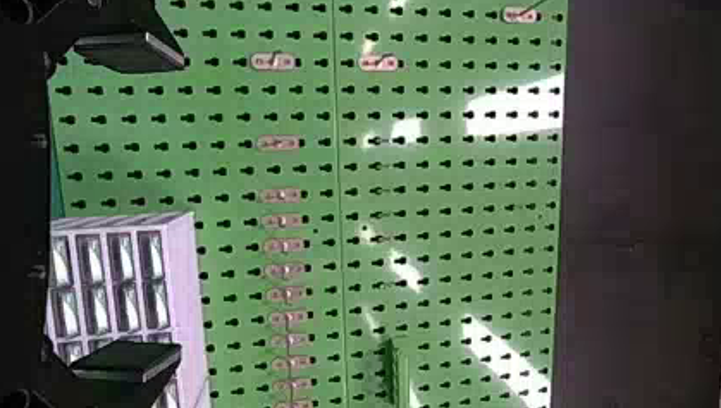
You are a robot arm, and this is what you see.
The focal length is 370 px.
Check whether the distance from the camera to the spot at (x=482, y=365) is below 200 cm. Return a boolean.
true
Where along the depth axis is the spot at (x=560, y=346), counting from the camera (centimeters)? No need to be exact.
97 cm
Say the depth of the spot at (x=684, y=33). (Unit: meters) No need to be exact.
0.95 m
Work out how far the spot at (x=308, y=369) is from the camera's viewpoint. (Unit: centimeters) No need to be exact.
77 cm
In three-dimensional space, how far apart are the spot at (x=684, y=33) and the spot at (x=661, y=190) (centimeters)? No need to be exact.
40 cm
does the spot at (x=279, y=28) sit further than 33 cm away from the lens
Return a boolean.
true
